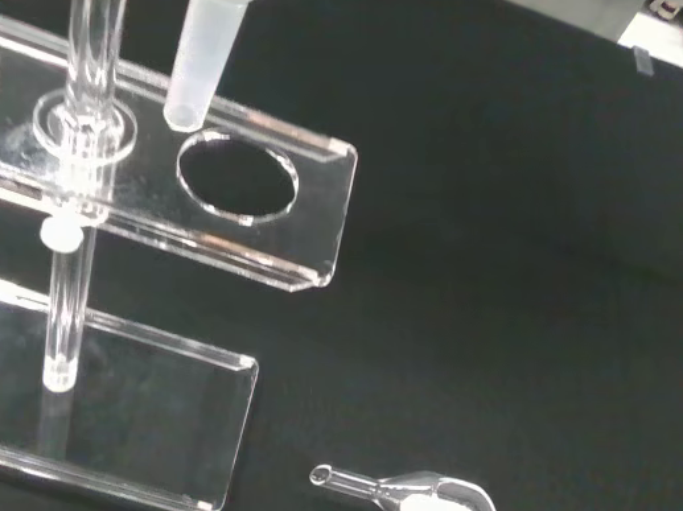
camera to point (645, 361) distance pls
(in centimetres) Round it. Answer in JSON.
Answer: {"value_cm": 58}
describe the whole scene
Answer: A clear plastic rack with two levels sits at the left on a dark surface, with a transparent tube standing through it and an empty round hole beside it. A frosted, translucent tube tip comes in from the top near the hole. A clear piece with a narrow neck and a wider body is partly in view at the bottom, and the rest of the surface is mostly empty.
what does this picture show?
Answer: A clear plastic rack with a round hole and a clear tube in it, plus a translucent tube and a clear glass-like piece, over a dark surface.
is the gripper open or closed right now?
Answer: Can't tell, no gripper fingers are clearly visible in this view.
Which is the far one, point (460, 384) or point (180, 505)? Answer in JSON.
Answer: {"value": "point (460, 384)"}
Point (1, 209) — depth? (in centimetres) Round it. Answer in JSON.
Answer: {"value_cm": 49}
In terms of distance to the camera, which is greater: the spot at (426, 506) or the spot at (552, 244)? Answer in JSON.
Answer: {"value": "spot at (552, 244)"}
